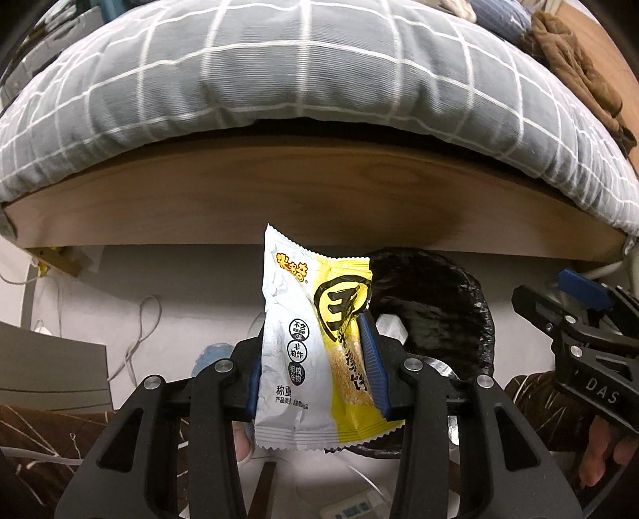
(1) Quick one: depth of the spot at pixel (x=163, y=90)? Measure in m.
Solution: around 0.089 meters
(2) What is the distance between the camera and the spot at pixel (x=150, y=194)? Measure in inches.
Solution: around 7.5 inches
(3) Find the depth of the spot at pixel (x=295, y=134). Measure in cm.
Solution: around 15.4 centimeters
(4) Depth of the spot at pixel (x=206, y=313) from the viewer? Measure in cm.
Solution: around 51.3 centimeters
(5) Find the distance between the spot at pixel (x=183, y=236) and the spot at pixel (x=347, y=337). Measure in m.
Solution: around 0.260 meters
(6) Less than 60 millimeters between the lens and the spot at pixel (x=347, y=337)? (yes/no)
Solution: no
